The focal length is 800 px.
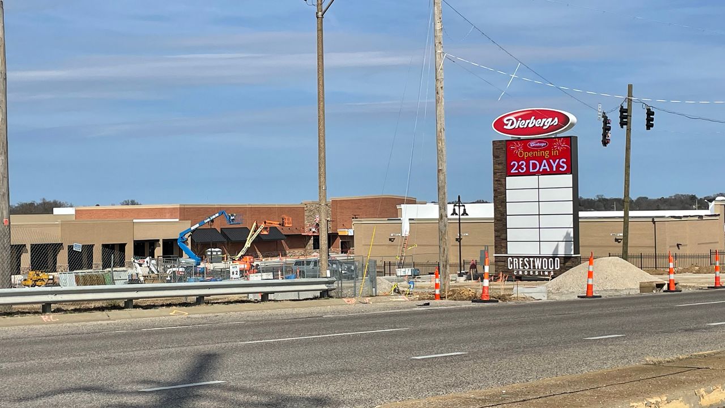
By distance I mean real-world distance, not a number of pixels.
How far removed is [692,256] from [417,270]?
21405mm

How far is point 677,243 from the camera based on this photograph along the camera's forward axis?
6209 centimetres

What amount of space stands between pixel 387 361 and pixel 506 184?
30956 mm

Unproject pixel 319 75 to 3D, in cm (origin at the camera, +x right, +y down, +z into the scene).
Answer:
(-133, -395, 2453)

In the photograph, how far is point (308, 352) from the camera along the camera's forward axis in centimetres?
1228

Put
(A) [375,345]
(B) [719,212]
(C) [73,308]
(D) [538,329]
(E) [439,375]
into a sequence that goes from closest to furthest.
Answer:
(E) [439,375] < (A) [375,345] < (D) [538,329] < (C) [73,308] < (B) [719,212]

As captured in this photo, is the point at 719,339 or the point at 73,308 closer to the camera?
the point at 719,339

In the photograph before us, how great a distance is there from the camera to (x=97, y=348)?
42.7ft

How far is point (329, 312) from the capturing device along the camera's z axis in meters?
20.4

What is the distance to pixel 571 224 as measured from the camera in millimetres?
39688

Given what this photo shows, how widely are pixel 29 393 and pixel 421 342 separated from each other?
6.49 meters

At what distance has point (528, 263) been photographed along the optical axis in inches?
1614

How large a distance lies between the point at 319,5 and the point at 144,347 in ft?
48.1

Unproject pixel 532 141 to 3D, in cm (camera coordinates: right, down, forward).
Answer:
(859, -317, 4038)

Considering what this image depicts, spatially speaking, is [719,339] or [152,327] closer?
[719,339]

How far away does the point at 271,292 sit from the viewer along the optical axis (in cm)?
2188

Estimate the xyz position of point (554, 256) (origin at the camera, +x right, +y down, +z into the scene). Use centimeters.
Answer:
(965, 264, 4012)

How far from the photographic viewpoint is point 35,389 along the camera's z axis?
9273 mm

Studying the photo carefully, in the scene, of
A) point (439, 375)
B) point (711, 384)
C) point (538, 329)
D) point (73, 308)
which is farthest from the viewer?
point (73, 308)

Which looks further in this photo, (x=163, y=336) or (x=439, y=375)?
(x=163, y=336)

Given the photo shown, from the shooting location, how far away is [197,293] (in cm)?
2052

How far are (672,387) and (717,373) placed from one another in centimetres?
120

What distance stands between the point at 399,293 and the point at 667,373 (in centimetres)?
1885
